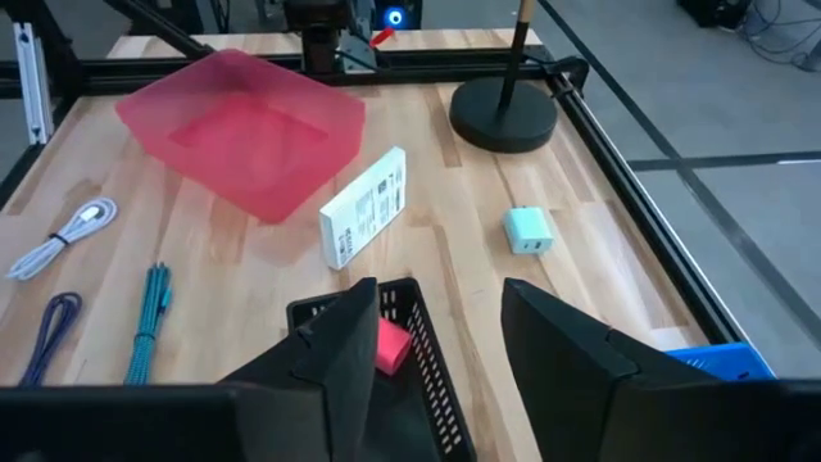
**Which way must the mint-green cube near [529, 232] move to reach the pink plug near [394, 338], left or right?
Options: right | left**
left

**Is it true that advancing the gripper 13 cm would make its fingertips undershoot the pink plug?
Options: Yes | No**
Yes

